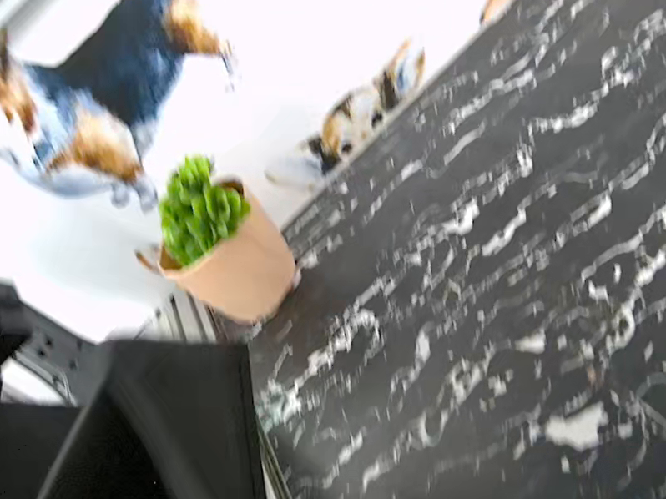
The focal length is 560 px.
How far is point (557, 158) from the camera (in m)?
0.56
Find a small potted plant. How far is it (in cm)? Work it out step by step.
Position in the image: (224, 251)
Endpoints: (160, 202), (292, 285)
Span in pixels = sqrt((292 - 160)**2 + (285 - 202)**2) = 156 px
Physical span ~ 17.8 cm
Depth = focal length * physical span / span in pixels = 560 * 17.8 / 156 = 63.9 cm
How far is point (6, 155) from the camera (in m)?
0.70
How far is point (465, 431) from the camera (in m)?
0.45
